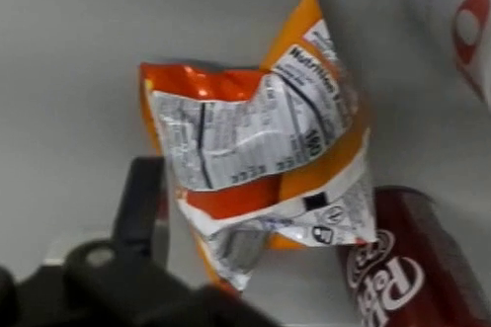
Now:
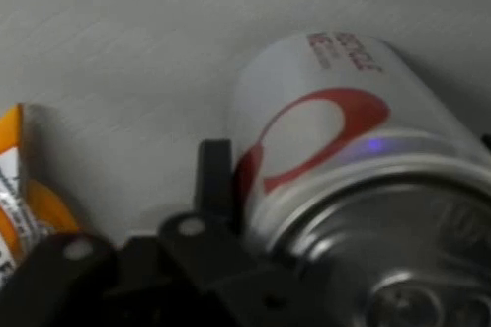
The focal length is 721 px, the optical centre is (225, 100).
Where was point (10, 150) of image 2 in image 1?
[320, 21]
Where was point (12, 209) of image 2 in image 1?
[333, 59]
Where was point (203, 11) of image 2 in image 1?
out of view
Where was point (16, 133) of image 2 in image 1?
[319, 10]
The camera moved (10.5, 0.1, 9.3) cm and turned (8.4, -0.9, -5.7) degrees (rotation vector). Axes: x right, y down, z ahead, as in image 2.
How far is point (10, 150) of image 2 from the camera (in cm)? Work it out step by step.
In image 1: (320, 21)
Lens distortion: small
With the camera's turn undone = (320, 21) rotated by (-8.4, 0.9, 5.7) degrees = (333, 137)
Disparity in x = 333 - 10 = 323 px
Pixels from centre = 333 - 225 = 108 px
Depth = (focal length · move right - pixels from centre · move ahead) / disparity = (721 · 10.5 - 108 · 9.3) / 323 = (7570.5 - 1004.4) / 323 = 6566.1 / 323 = 20.3 cm
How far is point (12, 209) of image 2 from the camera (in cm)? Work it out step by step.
In image 1: (333, 59)
Lens distortion: small
With the camera's turn undone = (333, 59) rotated by (-8.4, 0.9, 5.7) degrees = (343, 176)
Disparity in x = 343 - 12 = 331 px
Pixels from centre = 343 - 225 = 118 px
Depth = (focal length · move right - pixels from centre · move ahead) / disparity = (721 · 10.5 - 118 · 9.3) / 331 = (7570.5 - 1097.4) / 331 = 6473.1 / 331 = 19.6 cm
